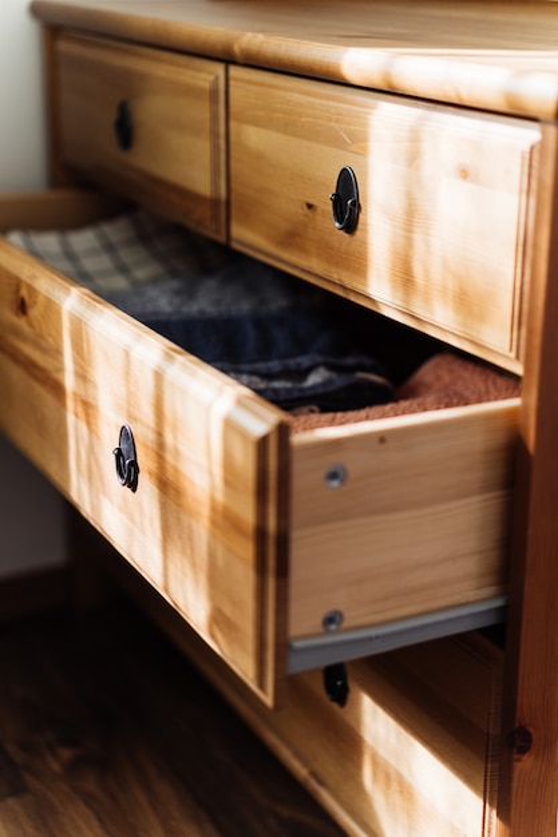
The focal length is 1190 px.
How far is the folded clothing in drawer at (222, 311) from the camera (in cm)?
121.3
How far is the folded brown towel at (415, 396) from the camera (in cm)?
95.6
